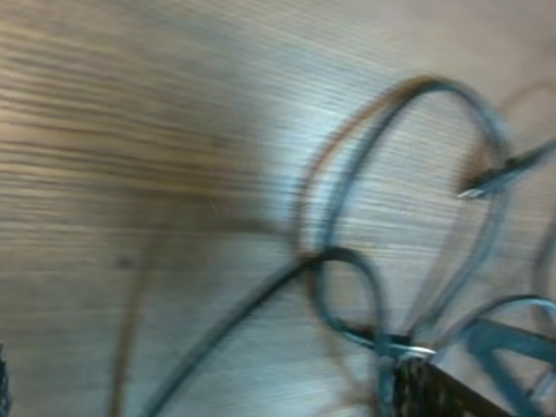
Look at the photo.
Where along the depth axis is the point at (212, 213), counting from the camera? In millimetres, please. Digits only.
187
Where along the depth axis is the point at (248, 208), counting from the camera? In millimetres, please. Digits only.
197
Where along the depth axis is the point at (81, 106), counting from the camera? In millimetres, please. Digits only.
144
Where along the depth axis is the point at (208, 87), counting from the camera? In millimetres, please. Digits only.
169
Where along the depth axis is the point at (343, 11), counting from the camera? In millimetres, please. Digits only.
196
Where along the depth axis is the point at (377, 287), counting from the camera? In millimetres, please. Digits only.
267
